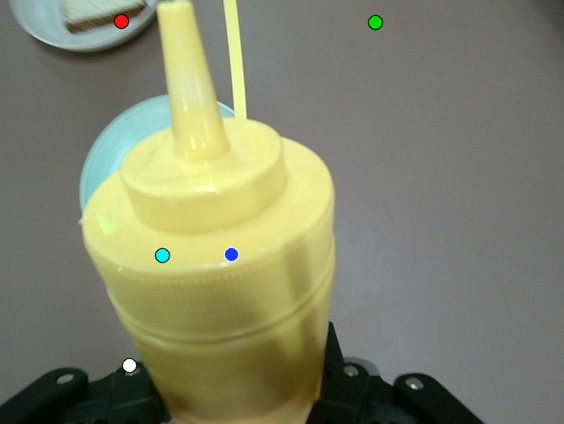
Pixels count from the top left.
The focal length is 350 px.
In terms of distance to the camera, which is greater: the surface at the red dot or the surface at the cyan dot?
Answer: The surface at the red dot.
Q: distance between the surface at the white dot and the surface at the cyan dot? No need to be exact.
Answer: 8 cm.
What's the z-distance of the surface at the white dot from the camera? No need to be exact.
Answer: 12 cm.
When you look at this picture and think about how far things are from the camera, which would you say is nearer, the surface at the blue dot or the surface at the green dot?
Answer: The surface at the blue dot.
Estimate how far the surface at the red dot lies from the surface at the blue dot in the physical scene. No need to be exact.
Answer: 50 cm.
